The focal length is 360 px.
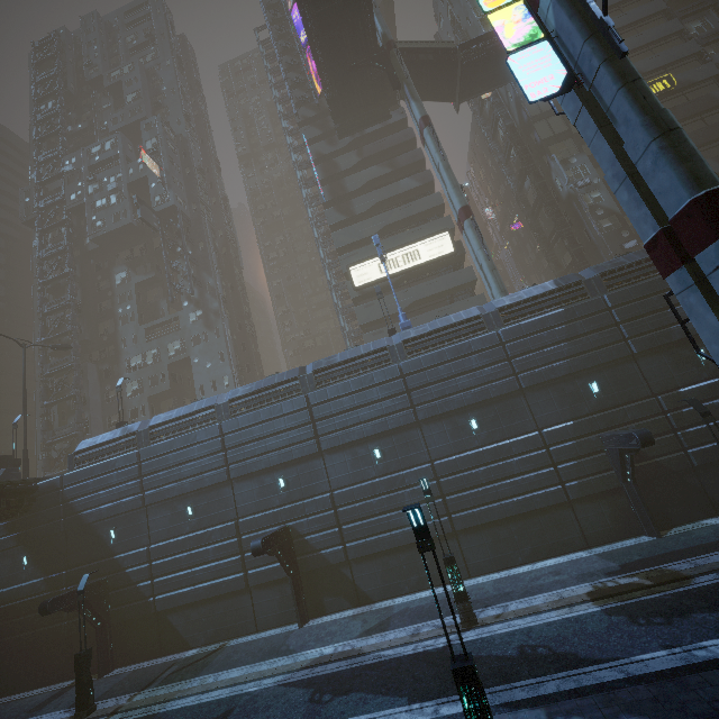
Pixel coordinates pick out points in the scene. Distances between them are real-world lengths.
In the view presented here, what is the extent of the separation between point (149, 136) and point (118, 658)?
54641 millimetres

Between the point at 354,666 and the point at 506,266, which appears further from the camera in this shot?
the point at 506,266

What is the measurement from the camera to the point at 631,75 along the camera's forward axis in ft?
29.8

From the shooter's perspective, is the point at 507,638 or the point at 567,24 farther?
the point at 507,638

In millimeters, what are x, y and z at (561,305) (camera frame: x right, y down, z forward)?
(11753, -3176, 20953)

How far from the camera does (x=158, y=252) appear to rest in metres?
45.7

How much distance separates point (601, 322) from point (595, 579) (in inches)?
500

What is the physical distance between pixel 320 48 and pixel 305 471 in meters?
35.0

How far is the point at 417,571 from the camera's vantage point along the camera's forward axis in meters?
19.0

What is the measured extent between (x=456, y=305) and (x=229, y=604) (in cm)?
2847

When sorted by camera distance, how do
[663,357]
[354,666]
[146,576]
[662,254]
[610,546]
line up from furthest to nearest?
1. [146,576]
2. [663,357]
3. [610,546]
4. [354,666]
5. [662,254]

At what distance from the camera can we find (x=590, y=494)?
18062 mm

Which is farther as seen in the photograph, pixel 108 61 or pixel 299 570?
pixel 108 61

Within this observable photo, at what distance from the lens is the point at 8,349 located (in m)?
54.7

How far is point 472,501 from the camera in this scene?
19031mm

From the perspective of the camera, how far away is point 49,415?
4075 centimetres

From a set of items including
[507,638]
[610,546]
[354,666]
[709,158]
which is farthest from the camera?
[709,158]

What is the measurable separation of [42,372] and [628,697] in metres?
54.4

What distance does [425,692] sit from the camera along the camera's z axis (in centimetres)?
1077

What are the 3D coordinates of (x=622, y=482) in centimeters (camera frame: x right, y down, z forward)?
(1294, 604, 1766)

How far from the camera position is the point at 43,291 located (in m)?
44.9

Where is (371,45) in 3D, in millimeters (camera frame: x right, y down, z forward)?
(1053, -28032, 32094)

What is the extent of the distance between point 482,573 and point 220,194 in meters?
58.6
